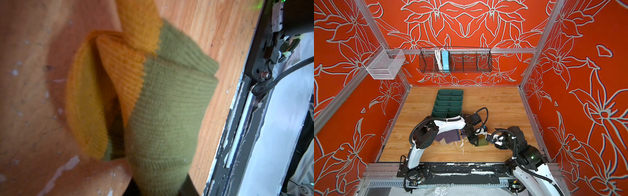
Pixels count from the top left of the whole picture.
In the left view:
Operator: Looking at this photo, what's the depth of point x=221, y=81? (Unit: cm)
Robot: 13.7 cm
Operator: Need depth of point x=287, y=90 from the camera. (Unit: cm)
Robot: 26.6 cm
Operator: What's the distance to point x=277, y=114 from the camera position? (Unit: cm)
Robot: 25.8 cm
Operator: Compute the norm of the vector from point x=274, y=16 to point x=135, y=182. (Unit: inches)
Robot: 9.9 in
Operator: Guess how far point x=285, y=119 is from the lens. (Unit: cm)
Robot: 29.9 cm
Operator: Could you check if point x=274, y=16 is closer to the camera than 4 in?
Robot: No
